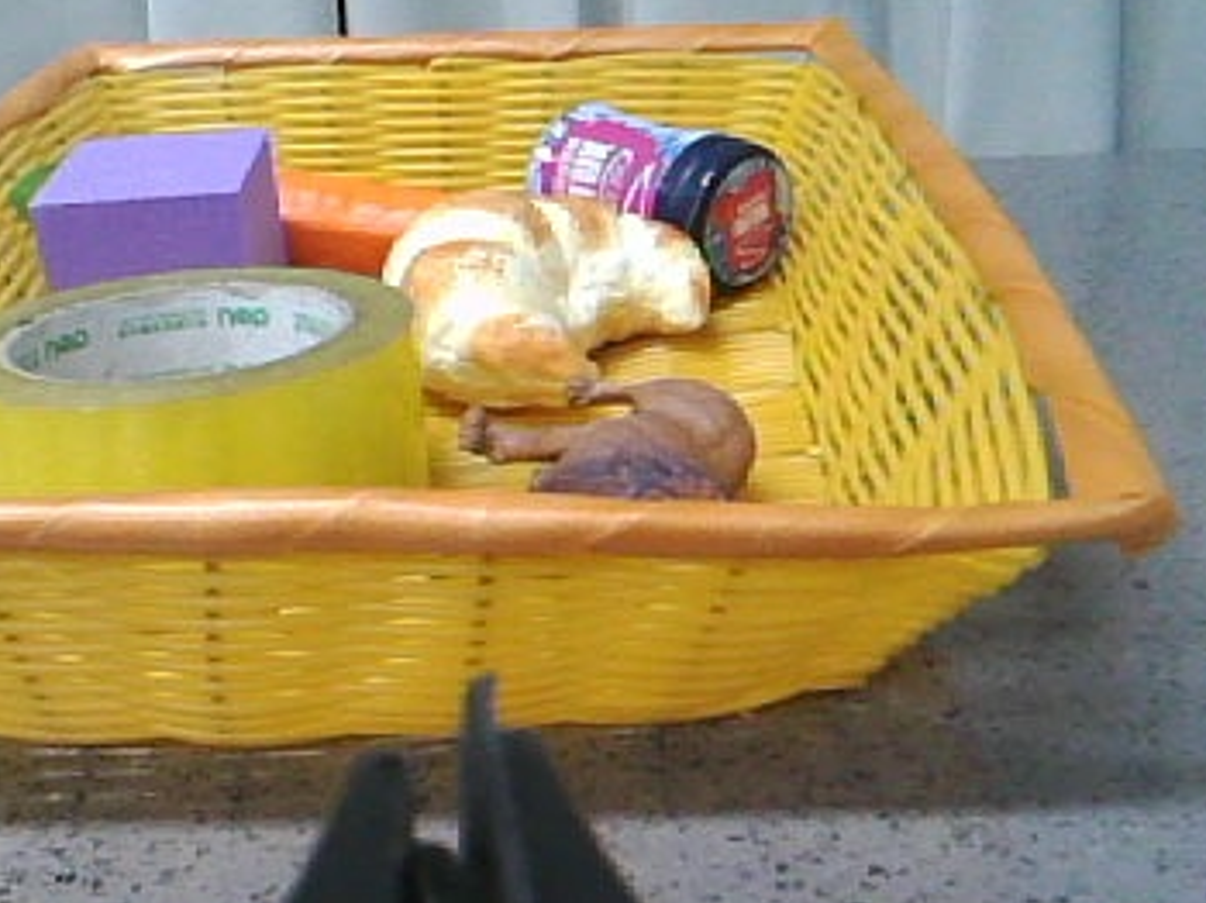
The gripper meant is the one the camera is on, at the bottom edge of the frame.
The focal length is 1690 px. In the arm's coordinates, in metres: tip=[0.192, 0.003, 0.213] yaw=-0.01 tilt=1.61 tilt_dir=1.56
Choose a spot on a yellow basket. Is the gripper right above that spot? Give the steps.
Yellow basket: pixel (298, 608)
Spot straight below the gripper: below the picture
Gap right in the picture ~ -0.031 m
Gap up in the picture ~ 0.160 m
Picture right, in the arm's axes = (cos(yaw), sin(yaw)) = (cos(-0.01), sin(-0.01)) = (1.000, -0.010)
Picture up, in the arm's axes = (-sin(yaw), cos(yaw)) = (0.010, 1.000)
Move = gap right * picture right + gap up * picture up = -0.031 * (1.000, -0.010) + 0.160 * (0.010, 1.000) = (-0.029, 0.160) m
Goal = tip + move = (0.192, 0.003) + (-0.029, 0.160) = (0.163, 0.163) m
Distance to move = sqrt((-0.029)**2 + 0.160**2) = 0.163 m
Lined up (within 0.02 m)? 0.163 >= 0.02, so no
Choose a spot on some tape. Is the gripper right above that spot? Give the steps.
Tape: pixel (180, 387)
Spot straight below the gripper: below the picture
Gap right in the picture ~ -0.058 m
Gap up in the picture ~ 0.228 m
Picture right, in the arm's axes = (cos(yaw), sin(yaw)) = (cos(-0.01), sin(-0.01)) = (1.000, -0.010)
Picture up, in the arm's axes = (-sin(yaw), cos(yaw)) = (0.010, 1.000)
Move = gap right * picture right + gap up * picture up = -0.058 * (1.000, -0.010) + 0.228 * (0.010, 1.000) = (-0.056, 0.229) m
Goal = tip + move = (0.192, 0.003) + (-0.056, 0.229) = (0.136, 0.232) m
Distance to move = sqrt((-0.056)**2 + 0.229**2) = 0.236 m
Lined up (within 0.02 m)? 0.236 >= 0.02, so no
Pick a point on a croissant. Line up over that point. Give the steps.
Croissant: pixel (535, 291)
Spot straight below the gripper: below the picture
Gap right in the picture ~ 0.020 m
Gap up in the picture ~ 0.348 m
Picture right, in the arm's axes = (cos(yaw), sin(yaw)) = (cos(-0.01), sin(-0.01)) = (1.000, -0.010)
Picture up, in the arm's axes = (-sin(yaw), cos(yaw)) = (0.010, 1.000)
Move = gap right * picture right + gap up * picture up = 0.020 * (1.000, -0.010) + 0.348 * (0.010, 1.000) = (0.023, 0.348) m
Goal = tip + move = (0.192, 0.003) + (0.023, 0.348) = (0.215, 0.351) m
Distance to move = sqrt(0.023**2 + 0.348**2) = 0.349 m
Lined up already (within 0.02 m)? 0.349 >= 0.02, so no
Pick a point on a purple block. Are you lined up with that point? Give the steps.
Purple block: pixel (160, 205)
Spot straight below the gripper: below the picture
Gap right in the picture ~ -0.082 m
Gap up in the picture ~ 0.362 m
Picture right, in the arm's axes = (cos(yaw), sin(yaw)) = (cos(-0.01), sin(-0.01)) = (1.000, -0.010)
Picture up, in the arm's axes = (-sin(yaw), cos(yaw)) = (0.010, 1.000)
Move = gap right * picture right + gap up * picture up = -0.082 * (1.000, -0.010) + 0.362 * (0.010, 1.000) = (-0.078, 0.363) m
Goal = tip + move = (0.192, 0.003) + (-0.078, 0.363) = (0.114, 0.366) m
Distance to move = sqrt((-0.078)**2 + 0.363**2) = 0.371 m
Lined up (within 0.02 m)? 0.371 >= 0.02, so no
